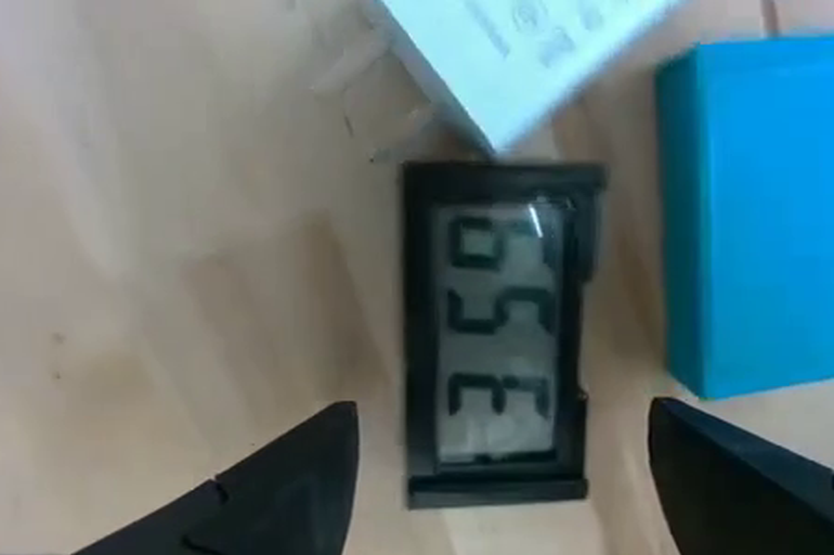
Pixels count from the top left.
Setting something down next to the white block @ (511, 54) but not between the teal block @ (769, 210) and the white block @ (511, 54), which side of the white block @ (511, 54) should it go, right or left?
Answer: left
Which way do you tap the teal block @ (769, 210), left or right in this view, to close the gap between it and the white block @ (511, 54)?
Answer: left
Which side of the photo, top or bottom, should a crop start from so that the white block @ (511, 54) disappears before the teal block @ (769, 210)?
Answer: top
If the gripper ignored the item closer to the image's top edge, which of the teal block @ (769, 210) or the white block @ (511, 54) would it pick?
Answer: the teal block
